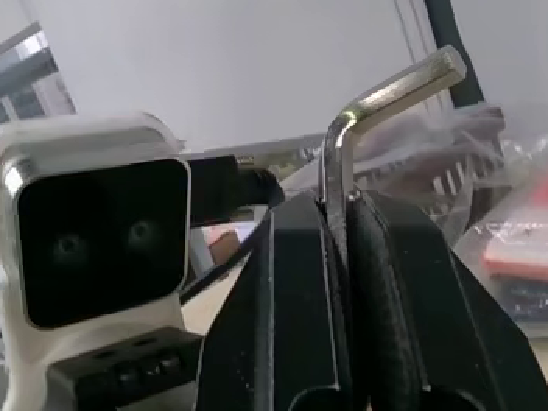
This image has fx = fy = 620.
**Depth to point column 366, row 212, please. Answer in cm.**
8

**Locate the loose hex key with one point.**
column 380, row 114

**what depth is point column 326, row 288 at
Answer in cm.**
7

